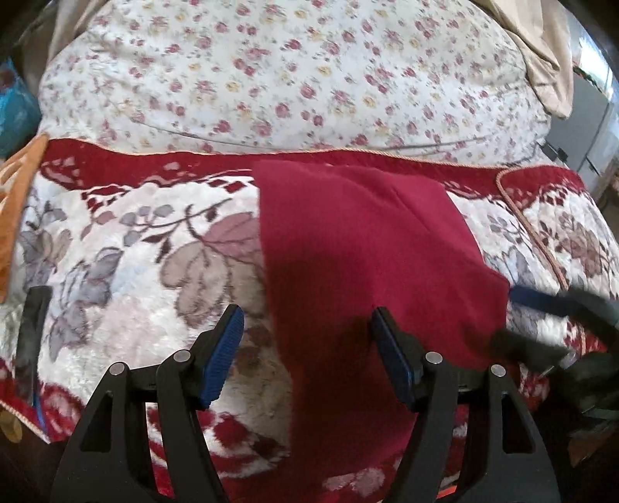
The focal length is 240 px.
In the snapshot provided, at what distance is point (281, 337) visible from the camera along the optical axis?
0.127 m

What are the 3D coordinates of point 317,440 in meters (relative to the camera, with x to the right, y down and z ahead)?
(0.005, 0.094, 0.094)

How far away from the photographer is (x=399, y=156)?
0.431 m

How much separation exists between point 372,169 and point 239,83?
0.319 metres

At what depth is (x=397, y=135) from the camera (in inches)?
16.05

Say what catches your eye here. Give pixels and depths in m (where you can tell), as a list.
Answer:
- orange patterned cushion [16, 201]
- plush flowered blanket [128, 271]: 0.190 m
- dark red garment [360, 248]: 0.151 m

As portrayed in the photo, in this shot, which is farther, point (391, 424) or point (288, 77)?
point (288, 77)

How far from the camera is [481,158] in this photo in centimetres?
44.3

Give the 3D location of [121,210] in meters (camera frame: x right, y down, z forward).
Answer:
(-0.263, -0.062, 0.259)

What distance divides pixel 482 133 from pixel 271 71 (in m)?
0.508

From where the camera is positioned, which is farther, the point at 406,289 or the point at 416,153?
the point at 416,153

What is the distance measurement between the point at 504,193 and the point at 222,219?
0.573m

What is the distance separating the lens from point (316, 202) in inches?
7.00

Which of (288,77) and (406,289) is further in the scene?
(288,77)

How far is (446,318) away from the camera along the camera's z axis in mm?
127

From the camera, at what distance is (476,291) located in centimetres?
13.5

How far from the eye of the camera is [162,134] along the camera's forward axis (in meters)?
0.355

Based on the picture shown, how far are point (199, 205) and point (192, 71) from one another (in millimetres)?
313
